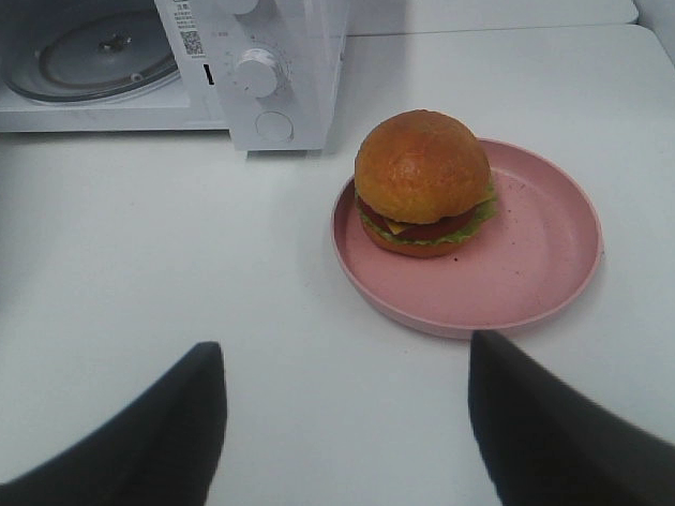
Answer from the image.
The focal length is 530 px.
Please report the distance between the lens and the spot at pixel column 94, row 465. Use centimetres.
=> The depth is 7.6 cm.
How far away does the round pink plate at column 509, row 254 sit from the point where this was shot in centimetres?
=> Estimated at 44.1 cm.
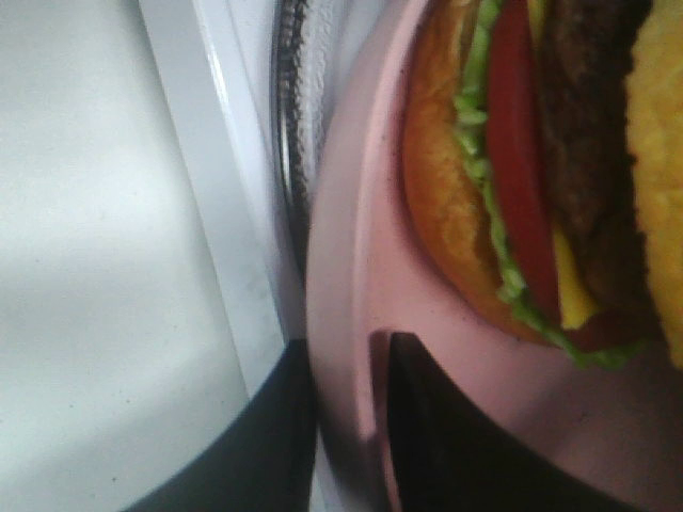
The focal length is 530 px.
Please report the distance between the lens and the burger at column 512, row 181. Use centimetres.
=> The depth is 10.8 cm.
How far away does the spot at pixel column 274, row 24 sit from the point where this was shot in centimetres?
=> Estimated at 11.9 cm.
